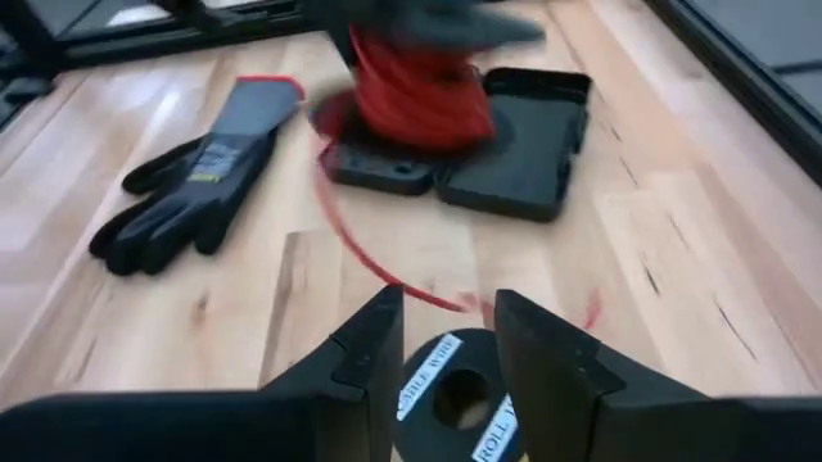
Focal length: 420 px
Query: Left/right offset of the white label at x=428, y=377 with respect to the end effector in m?
Result: left: 0.004 m
Query: In the gripper's frame of reference, is the white label at x=428, y=377 up or down from the jaws' axis, and how much in m?
Result: down: 0.071 m
Query: How much does the wrist need to advance for the fingertips to be even with the white label at x=428, y=377 in m?
Result: ~0.057 m
